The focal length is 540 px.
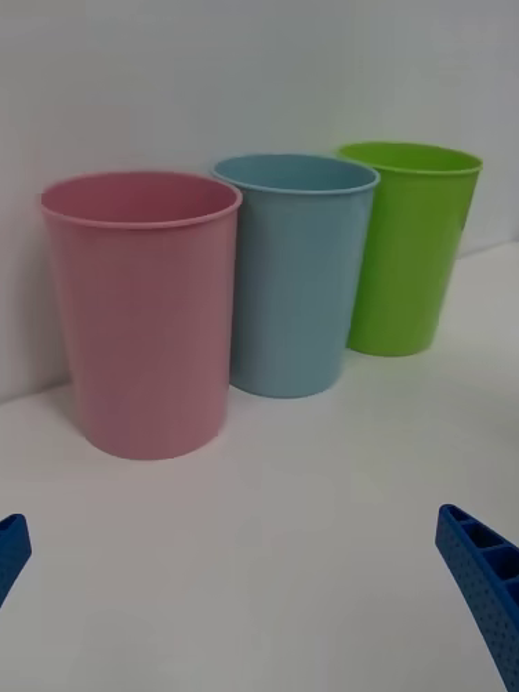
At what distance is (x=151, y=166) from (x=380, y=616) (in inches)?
17.86

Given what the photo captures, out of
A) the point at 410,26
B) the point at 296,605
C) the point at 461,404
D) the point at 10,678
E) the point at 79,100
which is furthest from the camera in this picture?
the point at 410,26

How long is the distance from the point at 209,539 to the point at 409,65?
621mm

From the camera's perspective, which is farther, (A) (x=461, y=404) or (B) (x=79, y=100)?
(A) (x=461, y=404)

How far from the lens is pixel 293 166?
61.1cm

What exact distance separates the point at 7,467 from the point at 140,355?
6.73 inches

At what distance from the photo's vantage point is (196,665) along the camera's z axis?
0.334 metres

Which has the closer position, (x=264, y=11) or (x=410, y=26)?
(x=264, y=11)

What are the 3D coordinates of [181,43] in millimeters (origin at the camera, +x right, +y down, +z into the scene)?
(-73, -283, 517)

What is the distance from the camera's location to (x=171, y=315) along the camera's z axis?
0.429 metres

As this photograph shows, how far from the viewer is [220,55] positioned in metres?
0.545

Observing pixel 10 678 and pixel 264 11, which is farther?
pixel 264 11

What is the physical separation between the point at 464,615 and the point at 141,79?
0.522m

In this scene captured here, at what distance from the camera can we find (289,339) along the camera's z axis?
558mm

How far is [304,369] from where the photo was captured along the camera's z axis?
1.906ft

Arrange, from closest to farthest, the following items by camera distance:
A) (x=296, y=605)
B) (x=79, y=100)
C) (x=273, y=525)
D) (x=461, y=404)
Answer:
(x=296, y=605) < (x=273, y=525) < (x=79, y=100) < (x=461, y=404)

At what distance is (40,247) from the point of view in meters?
0.517

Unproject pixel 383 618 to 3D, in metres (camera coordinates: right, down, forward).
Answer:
(0.086, 0.190, 0.371)

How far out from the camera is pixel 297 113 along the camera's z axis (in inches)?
24.83

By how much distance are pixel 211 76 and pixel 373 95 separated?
23.6 cm

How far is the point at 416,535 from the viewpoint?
43.6 centimetres

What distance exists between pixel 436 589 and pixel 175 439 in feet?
0.811

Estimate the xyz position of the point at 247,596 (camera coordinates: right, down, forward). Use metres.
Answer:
(-0.008, 0.179, 0.380)
